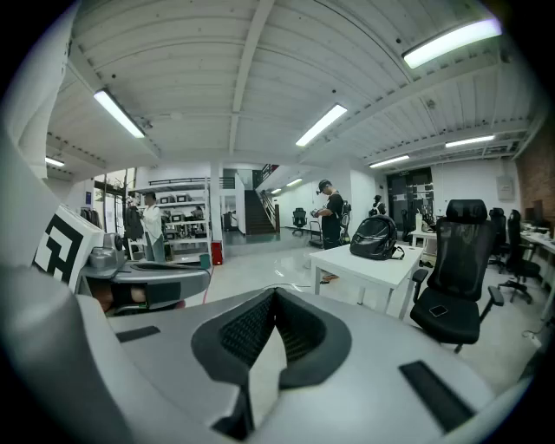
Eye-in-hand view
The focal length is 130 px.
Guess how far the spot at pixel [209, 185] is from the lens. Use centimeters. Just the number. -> 303.2
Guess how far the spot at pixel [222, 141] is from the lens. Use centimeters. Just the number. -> 266.1
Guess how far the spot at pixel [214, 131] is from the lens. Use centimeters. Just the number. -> 221.9
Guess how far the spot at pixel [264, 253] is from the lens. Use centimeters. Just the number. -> 361.2
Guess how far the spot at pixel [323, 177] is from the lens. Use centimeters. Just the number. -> 438.9
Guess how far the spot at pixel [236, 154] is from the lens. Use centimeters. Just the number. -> 313.8
